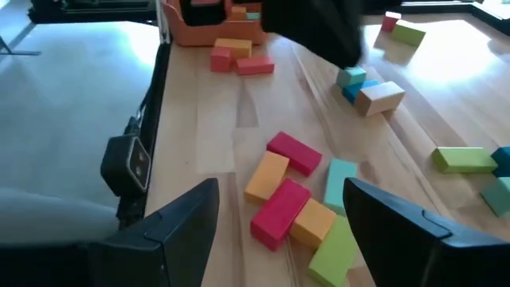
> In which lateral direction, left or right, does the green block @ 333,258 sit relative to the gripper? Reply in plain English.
The green block @ 333,258 is positioned to the gripper's right.
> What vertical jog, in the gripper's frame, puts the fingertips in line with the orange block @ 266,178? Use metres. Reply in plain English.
In the tool frame, the vertical correction needed to align with the orange block @ 266,178 is 0.075 metres down.
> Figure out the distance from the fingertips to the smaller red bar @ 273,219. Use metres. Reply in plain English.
The straight-line distance between the gripper tips and the smaller red bar @ 273,219 is 0.130 metres.
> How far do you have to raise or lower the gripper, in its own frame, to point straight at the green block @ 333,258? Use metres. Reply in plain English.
The gripper's vertical error to the green block @ 333,258, expressed in its own frame, is 0.116 metres down.
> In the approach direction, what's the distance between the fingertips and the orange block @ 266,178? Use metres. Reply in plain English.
The gripper's remaining advance to be level with the orange block @ 266,178 is 0.148 metres.
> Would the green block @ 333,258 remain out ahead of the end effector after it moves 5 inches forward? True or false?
False
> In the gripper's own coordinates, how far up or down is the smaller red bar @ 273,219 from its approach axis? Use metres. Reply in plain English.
The up/down offset of the smaller red bar @ 273,219 from the tool axis, in the gripper frame, is 0.088 metres down.
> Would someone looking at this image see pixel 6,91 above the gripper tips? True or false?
True.
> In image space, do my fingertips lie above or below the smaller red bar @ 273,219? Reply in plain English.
The fingertips appear above the smaller red bar @ 273,219 in the image.
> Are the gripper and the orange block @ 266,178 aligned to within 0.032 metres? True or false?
False
